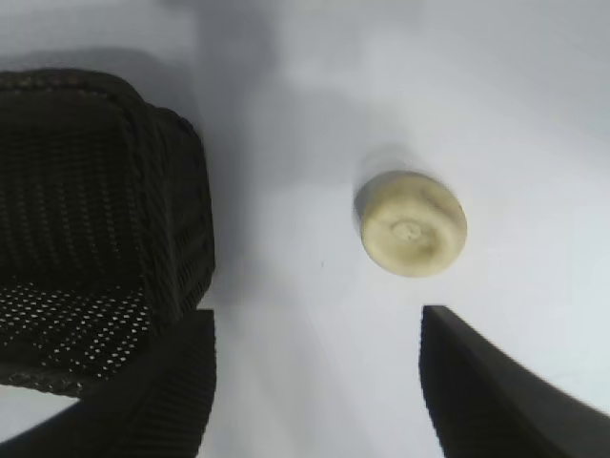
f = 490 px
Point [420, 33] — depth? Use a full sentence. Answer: From where the picture was taken, point [420, 33] is about 281 mm away.
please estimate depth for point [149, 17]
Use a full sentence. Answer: The z-distance from the camera to point [149, 17] is 325 mm.
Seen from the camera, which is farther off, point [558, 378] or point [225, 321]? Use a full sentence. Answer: Ranking point [558, 378] and point [225, 321] by depth, the farther comes out as point [225, 321].
